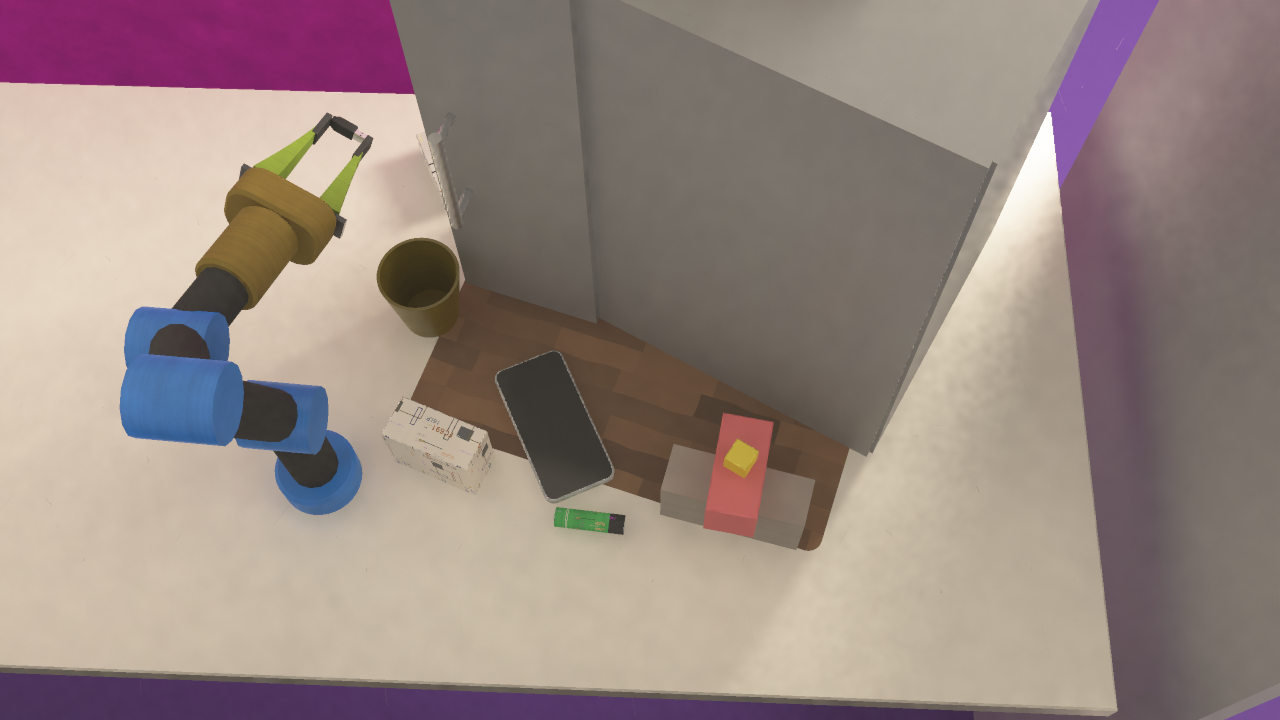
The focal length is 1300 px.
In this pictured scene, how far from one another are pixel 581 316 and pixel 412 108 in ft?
1.051

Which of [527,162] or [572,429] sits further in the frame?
[572,429]

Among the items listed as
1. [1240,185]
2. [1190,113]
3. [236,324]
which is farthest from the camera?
[236,324]

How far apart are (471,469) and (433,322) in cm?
16.3

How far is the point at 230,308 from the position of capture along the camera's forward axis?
1.063 metres

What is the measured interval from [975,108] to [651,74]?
224 millimetres

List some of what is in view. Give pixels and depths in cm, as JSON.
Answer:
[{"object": "battery", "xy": [589, 520], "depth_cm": 120.0}, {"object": "box", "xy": [439, 445], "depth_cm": 117.7}]

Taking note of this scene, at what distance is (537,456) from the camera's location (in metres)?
1.237

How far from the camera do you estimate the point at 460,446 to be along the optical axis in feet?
3.859

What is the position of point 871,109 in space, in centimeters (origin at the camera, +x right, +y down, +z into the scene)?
(14.4, -15.6, 81.2)

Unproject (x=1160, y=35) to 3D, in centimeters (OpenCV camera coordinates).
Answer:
(50.0, -31.2, 125.2)

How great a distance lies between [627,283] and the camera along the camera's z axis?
47.44 inches

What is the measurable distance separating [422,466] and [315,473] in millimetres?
101

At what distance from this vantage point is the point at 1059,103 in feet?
7.748

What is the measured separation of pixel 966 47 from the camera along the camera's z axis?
832 mm

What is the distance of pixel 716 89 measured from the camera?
876mm

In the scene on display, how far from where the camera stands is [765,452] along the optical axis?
1114mm

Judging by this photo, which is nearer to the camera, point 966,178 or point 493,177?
point 966,178
